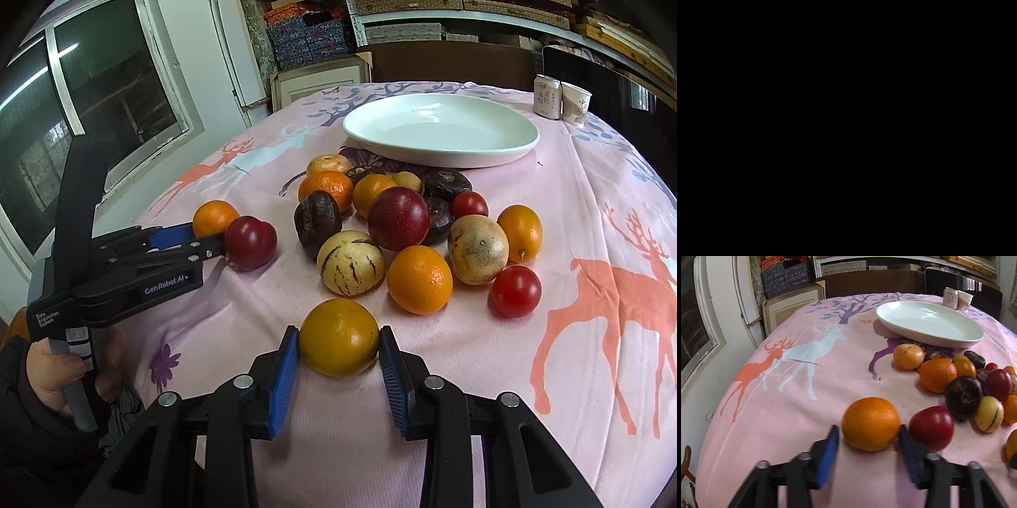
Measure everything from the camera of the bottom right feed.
(1) Would the orange @ 871,423 make it through a 0.06 metres-wide passage? True or false?
Solution: True
(2) Taking depth into account, what's the distance between the orange @ 871,423 and the red plum @ 931,427?
Solution: 0.044 metres
